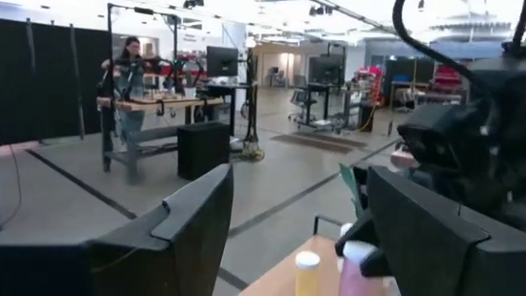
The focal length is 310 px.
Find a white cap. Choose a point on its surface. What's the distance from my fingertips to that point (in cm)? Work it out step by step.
Where the fingertips would meet: at (306, 180), depth ≈ 11.0 cm
White cap: at (307, 259), depth ≈ 34.8 cm
Ahead = object depth − fingertip depth = 34.8 − 11.0 = 23.8 cm
Right of the fingertips ≈ 2.3 cm
Down from the fingertips ≈ 13.1 cm
Distance = √(ahead² + right² + down²) = √(23.8² + 2.3² + 13.1²) = 27.3 cm
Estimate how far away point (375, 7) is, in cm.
521.8
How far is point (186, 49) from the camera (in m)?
5.023
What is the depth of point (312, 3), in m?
5.161
